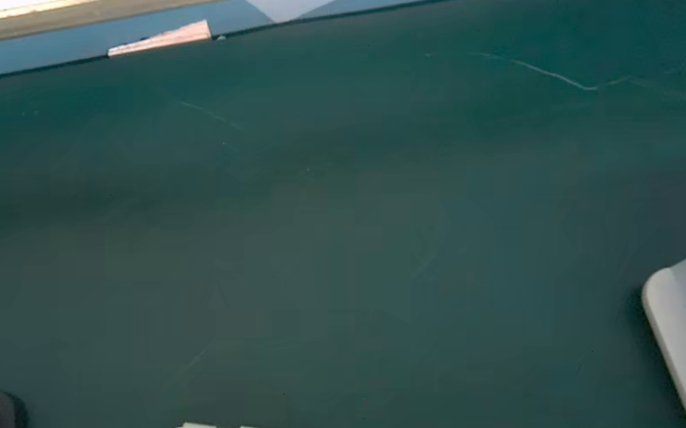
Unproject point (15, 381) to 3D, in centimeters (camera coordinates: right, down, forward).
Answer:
(-11.3, 5.4, 18.0)

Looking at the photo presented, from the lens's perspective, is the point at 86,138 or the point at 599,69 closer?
the point at 86,138

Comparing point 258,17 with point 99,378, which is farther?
point 258,17

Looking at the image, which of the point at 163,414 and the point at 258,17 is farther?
the point at 258,17

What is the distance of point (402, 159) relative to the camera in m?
0.240

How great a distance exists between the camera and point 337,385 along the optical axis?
0.197 m

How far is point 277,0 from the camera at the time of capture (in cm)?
26.3

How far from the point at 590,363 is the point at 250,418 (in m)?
0.114

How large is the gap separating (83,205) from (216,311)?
6.7 cm

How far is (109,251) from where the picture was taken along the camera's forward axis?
0.679 ft

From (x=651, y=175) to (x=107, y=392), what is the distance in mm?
212

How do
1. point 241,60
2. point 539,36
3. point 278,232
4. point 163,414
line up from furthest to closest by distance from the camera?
point 539,36 > point 241,60 > point 278,232 > point 163,414

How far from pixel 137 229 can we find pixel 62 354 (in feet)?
0.169

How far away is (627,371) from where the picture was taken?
0.701ft

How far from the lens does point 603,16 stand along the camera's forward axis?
283mm

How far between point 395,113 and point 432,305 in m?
0.077

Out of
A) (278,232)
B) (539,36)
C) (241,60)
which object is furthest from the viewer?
(539,36)

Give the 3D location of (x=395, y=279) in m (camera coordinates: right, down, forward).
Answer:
(0.017, 0.022, 0.217)

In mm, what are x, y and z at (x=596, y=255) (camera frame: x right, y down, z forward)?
(86, 15, 231)

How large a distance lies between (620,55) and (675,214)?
0.069 metres

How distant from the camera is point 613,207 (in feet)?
0.790

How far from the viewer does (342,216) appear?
0.741ft

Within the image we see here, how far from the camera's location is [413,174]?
0.779 ft
